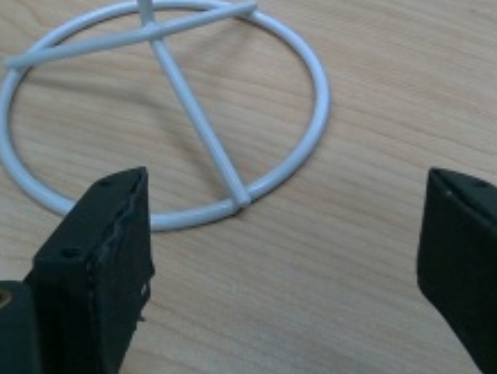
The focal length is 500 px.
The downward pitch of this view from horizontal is 52 deg.
